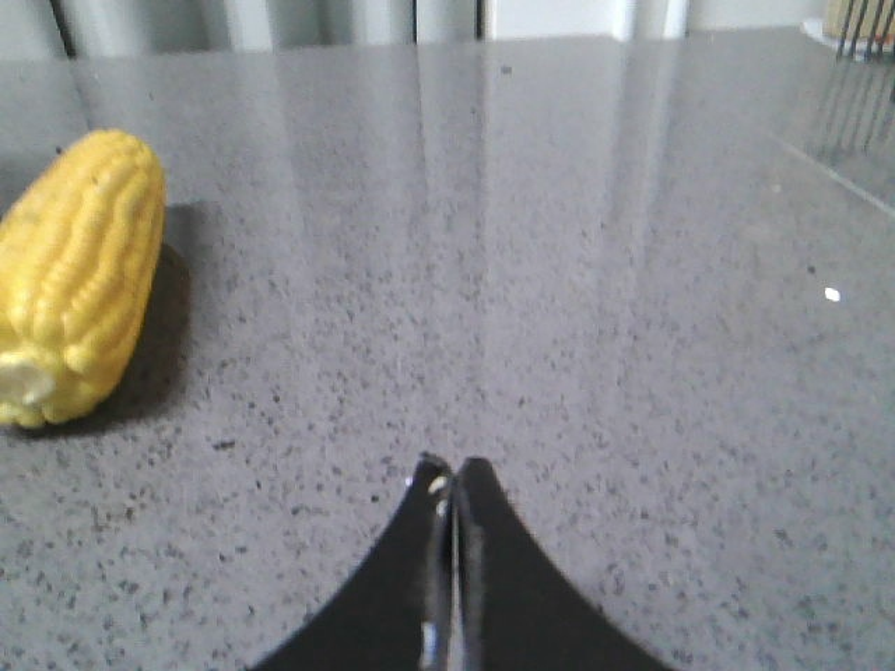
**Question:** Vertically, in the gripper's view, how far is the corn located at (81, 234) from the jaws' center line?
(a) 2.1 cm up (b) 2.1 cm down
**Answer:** (a)

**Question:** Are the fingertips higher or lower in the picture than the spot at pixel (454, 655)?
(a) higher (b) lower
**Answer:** (a)

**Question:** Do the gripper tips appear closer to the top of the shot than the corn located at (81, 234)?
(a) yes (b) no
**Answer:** (b)

